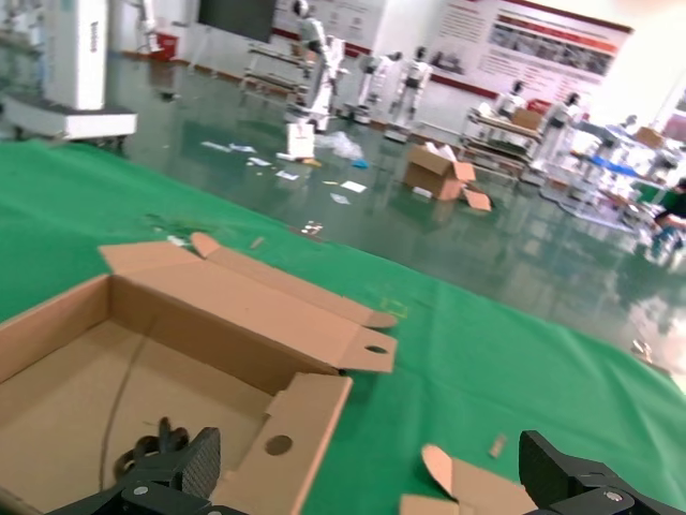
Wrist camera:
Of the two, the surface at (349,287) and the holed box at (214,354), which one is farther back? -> the surface at (349,287)
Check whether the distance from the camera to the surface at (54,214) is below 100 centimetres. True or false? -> true
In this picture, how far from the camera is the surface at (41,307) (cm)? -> approx. 33.3 centimetres
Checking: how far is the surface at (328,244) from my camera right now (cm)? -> approx. 73.1 centimetres
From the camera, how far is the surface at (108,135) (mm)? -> approx. 2827 millimetres
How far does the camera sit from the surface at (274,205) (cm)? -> approx. 284.8 centimetres
